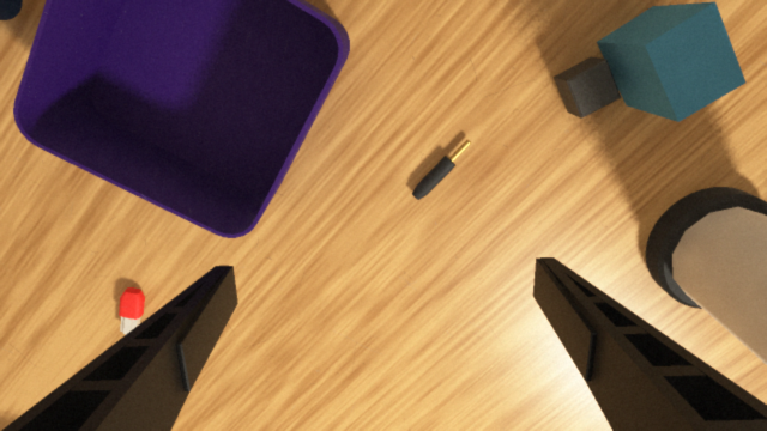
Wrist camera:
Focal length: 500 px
The gap between the jaw tips and the plug located at <131, 309> is about 11.5in.
The distance separating the spot at pixel <38, 7> from the fingertips is 11.9in.
Along the tool axis, the block located at <672, 60> sits beyond the tool tip by 5.4in.
Seen from the wrist camera, the block located at <672, 60> is offset from the fingertips by 6.1in right.
The bin located at <181, 97> has a depth from the camera of 12.7in.
